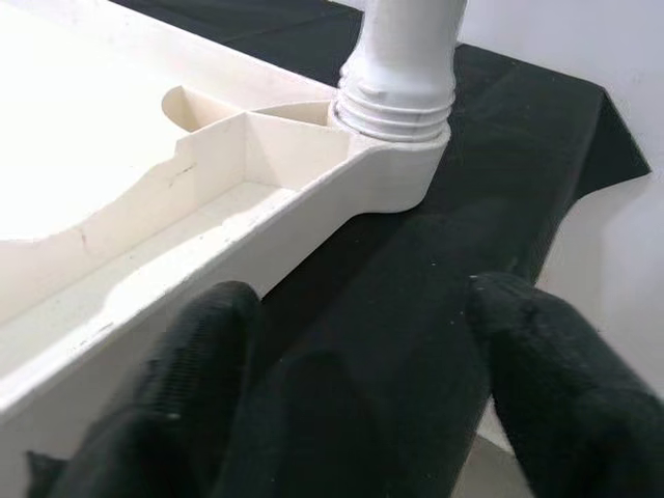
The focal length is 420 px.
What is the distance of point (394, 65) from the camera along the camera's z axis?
17.9cm

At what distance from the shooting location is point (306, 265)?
19.3 centimetres

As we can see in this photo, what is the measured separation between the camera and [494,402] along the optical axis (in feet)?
0.263

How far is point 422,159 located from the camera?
205 millimetres

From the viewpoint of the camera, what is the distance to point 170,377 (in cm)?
6.3

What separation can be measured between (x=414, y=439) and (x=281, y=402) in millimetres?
47

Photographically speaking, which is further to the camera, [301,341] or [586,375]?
[301,341]

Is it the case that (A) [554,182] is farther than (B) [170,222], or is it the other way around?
(A) [554,182]

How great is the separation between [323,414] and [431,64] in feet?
0.482

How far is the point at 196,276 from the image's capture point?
0.111 m

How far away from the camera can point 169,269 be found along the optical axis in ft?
0.585

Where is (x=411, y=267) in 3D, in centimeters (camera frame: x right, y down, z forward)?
(3.6, 0.9, 20.3)

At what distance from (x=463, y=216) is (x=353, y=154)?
8.0 centimetres

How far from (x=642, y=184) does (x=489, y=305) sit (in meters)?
0.474

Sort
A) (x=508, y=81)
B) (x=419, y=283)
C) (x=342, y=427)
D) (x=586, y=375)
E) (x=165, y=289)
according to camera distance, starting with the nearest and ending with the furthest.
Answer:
(x=586, y=375), (x=165, y=289), (x=342, y=427), (x=419, y=283), (x=508, y=81)

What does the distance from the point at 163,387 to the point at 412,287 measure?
0.145m

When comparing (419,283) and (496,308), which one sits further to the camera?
(419,283)

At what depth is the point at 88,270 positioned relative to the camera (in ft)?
0.558

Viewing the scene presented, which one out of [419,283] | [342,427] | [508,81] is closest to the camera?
[342,427]

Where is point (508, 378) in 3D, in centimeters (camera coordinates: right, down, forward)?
(3.1, 2.4, 7.7)

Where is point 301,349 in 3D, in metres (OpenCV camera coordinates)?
(-0.013, 0.039, 0.162)

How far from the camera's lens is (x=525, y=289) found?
85mm
